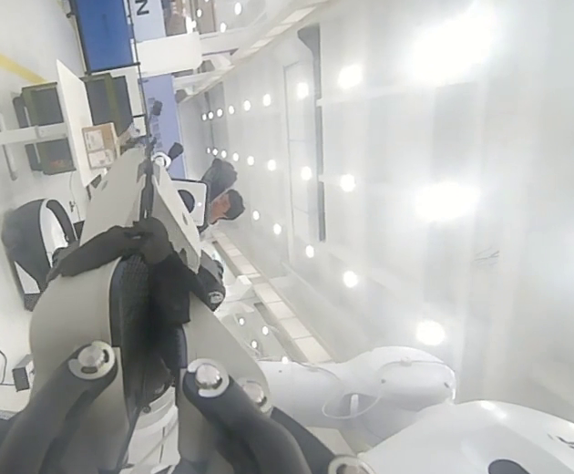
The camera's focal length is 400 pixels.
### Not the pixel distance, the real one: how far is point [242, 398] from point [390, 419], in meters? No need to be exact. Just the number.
0.49

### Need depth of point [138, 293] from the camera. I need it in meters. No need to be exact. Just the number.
0.12

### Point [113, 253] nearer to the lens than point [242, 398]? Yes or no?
no

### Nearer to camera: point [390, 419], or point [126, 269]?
point [126, 269]

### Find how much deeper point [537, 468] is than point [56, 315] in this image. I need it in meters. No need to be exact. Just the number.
0.27

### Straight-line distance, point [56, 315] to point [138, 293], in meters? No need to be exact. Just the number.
0.03

